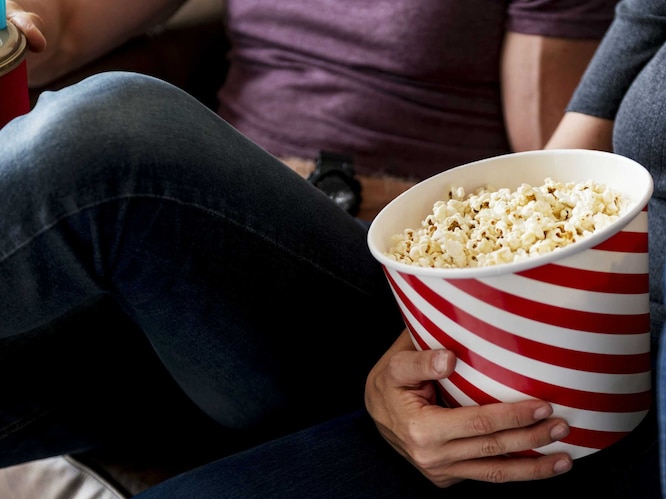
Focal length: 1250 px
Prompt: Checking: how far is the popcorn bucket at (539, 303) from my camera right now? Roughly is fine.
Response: 83 centimetres.

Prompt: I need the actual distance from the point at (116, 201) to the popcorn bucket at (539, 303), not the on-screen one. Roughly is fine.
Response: 33 centimetres.

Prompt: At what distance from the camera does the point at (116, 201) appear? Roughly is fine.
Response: 94 centimetres.

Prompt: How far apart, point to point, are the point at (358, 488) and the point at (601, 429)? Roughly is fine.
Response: 21 centimetres.

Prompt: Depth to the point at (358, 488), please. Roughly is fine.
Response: 98 centimetres.

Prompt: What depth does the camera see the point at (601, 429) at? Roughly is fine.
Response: 90 centimetres.

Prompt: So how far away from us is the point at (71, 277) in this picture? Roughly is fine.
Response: 97 centimetres.

